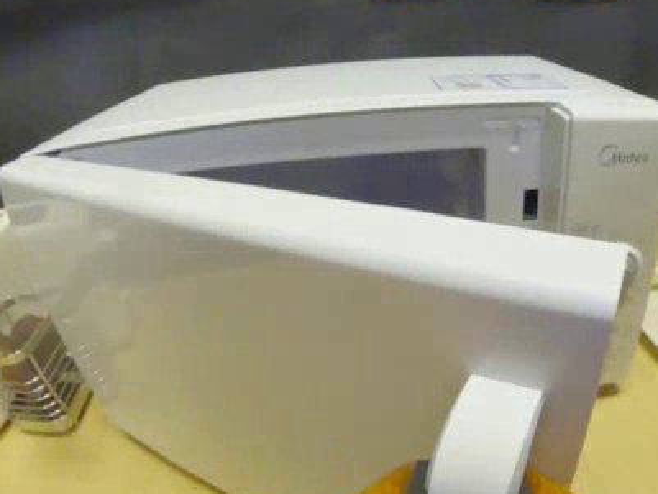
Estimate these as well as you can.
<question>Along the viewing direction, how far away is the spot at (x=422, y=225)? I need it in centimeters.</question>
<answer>I'd estimate 13.7 centimeters.</answer>
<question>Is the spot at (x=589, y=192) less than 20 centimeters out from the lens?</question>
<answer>no</answer>
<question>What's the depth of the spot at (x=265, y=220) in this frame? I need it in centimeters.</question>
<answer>I'd estimate 15.3 centimeters.</answer>
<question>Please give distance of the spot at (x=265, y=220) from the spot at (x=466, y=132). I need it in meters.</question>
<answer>0.200 meters</answer>
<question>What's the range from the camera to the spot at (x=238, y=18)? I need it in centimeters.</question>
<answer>Around 60.3 centimeters.</answer>
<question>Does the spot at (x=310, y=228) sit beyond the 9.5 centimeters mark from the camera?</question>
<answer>yes</answer>
